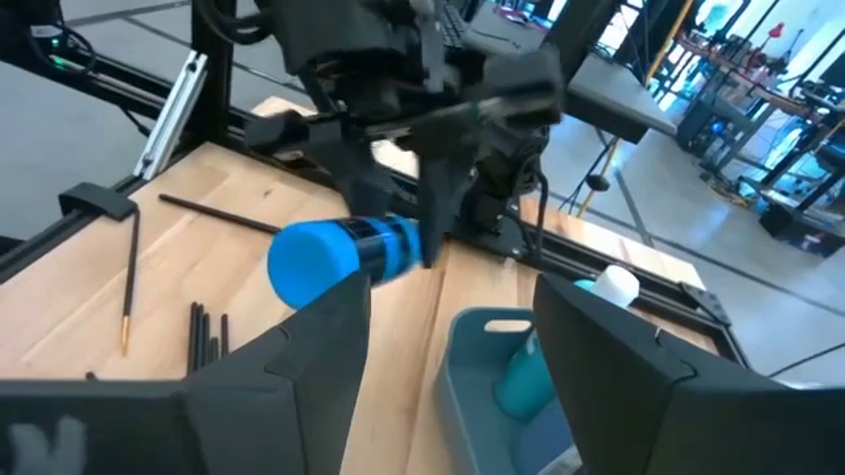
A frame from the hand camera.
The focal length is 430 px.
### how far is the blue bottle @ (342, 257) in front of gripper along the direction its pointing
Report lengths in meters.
I'd say 0.045 m.

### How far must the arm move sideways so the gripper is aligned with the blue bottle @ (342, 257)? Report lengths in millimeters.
Just about 38 mm left.

